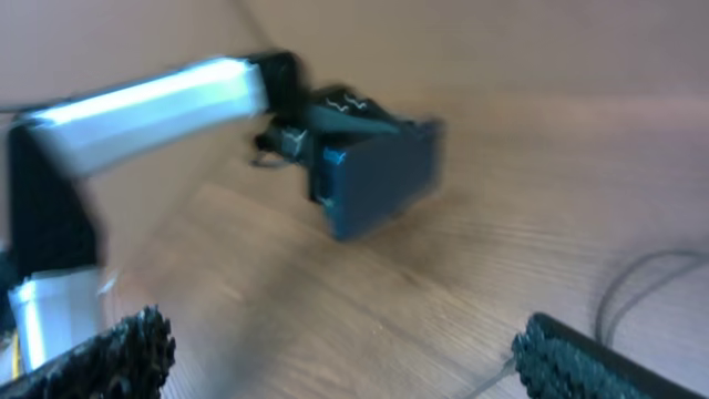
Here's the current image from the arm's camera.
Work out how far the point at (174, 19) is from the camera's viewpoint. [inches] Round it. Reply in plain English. The point at (174, 19) appears at a camera distance of 33 in.
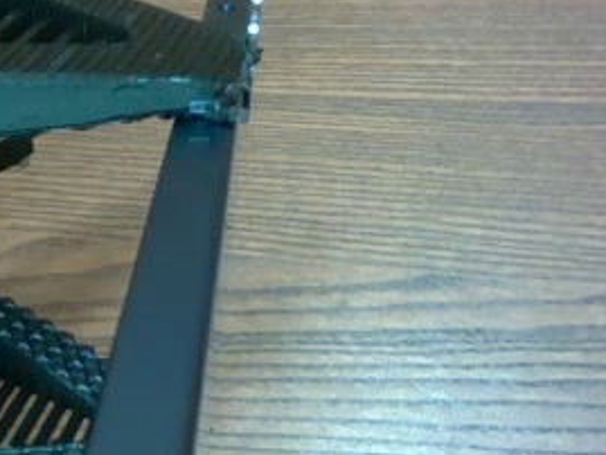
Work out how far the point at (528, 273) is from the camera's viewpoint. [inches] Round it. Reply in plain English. The point at (528, 273) appears at a camera distance of 14 in.
